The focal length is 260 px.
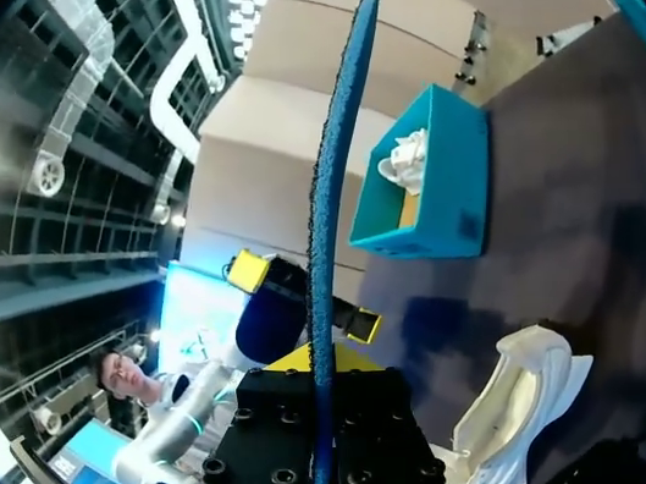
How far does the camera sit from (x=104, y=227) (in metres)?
4.154

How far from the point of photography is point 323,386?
7.6cm

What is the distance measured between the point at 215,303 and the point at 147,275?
5.655m

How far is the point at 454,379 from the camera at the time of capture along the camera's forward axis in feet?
1.093

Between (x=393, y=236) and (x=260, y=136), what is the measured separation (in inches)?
57.76

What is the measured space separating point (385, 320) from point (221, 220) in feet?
5.035

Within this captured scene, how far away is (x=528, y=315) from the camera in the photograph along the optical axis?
0.243 m

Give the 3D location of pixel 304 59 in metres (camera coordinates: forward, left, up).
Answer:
(1.705, 0.150, 1.483)

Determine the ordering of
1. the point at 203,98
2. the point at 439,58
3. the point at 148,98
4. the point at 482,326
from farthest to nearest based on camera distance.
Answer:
the point at 203,98
the point at 148,98
the point at 439,58
the point at 482,326

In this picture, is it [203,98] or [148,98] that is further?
[203,98]

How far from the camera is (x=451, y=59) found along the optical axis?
162.7 cm

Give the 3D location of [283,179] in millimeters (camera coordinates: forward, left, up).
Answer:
(1693, 264, 426)

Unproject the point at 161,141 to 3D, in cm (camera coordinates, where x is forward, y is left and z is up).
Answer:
(492.1, 383.0, 242.5)

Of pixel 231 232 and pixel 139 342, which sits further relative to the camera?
pixel 139 342

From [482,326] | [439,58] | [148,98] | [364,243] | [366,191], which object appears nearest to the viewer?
[482,326]

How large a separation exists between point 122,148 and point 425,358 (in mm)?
5946

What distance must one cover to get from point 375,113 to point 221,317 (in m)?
2.005

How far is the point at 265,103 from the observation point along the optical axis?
1.711 meters

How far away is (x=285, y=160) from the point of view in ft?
5.343

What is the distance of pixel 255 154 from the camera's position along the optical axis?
1.606 meters

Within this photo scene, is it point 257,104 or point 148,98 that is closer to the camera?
point 257,104

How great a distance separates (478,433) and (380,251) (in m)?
0.485

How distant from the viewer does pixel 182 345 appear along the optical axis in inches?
62.40
